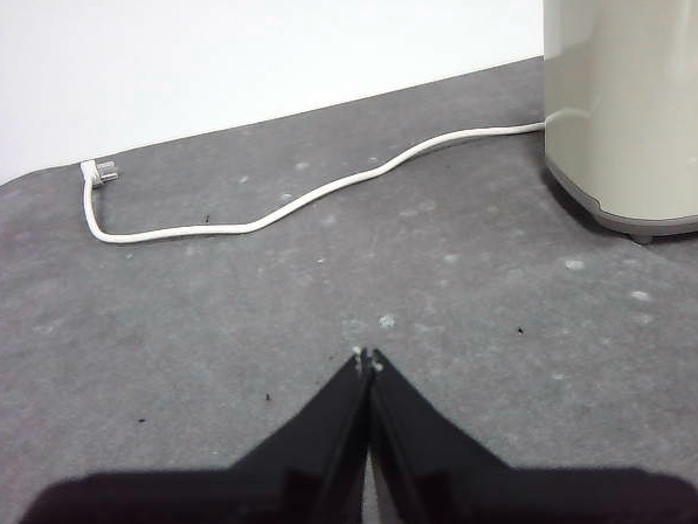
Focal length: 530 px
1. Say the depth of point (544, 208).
About 397 millimetres.
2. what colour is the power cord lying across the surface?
white
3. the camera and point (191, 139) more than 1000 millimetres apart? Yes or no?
No.
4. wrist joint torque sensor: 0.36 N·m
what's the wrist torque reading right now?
the wrist torque sensor reads 0.36 N·m.
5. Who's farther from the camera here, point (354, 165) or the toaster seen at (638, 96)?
Point (354, 165).
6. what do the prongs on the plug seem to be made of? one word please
metal
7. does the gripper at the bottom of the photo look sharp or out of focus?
out of focus
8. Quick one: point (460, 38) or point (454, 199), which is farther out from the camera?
Point (460, 38).
